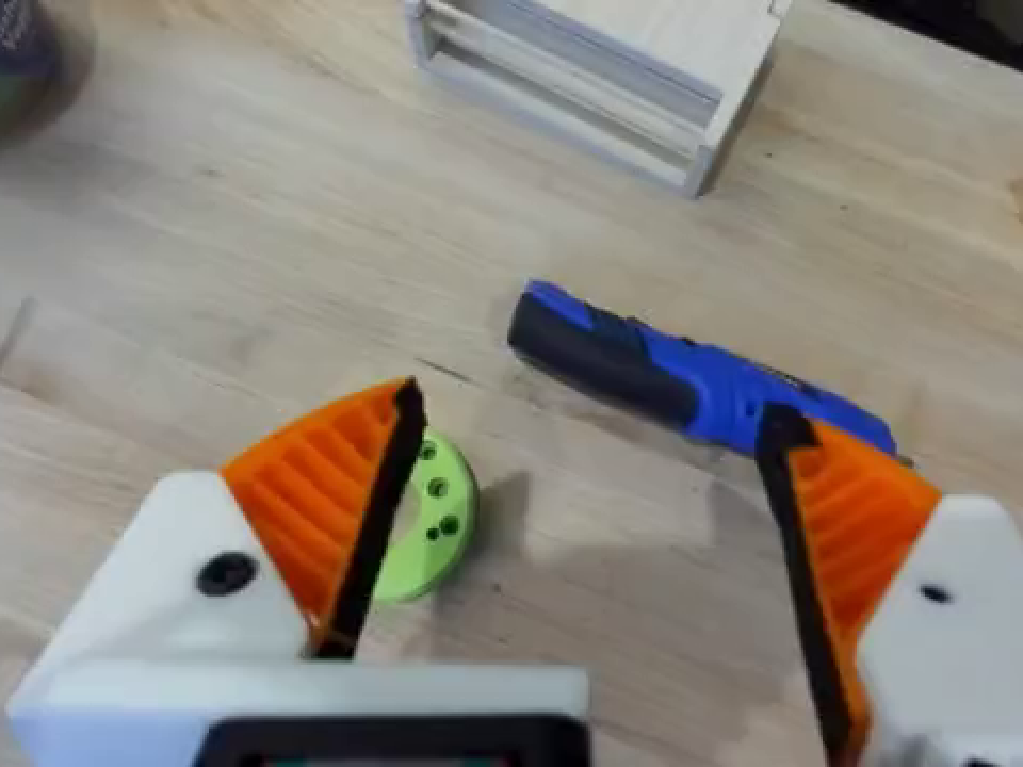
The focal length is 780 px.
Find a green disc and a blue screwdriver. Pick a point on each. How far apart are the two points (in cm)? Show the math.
Green disc: pixel (427, 512), depth ~ 37.2 cm
Blue screwdriver: pixel (685, 384), depth ~ 36.9 cm
Difference in the image plane ~ 13.7 cm
Depth difference = 37.2 - 36.9 = 0.3 cm
Straight-line distance = sqrt(difference in the image plane**2 + depth difference**2) = sqrt(13.7**2 + 0.3**2) = 13.7 cm
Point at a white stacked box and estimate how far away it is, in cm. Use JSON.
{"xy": [589, 62], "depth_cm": 43.2}
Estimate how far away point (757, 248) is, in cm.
44.4
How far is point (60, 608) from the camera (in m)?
0.367
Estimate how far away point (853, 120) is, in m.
0.472
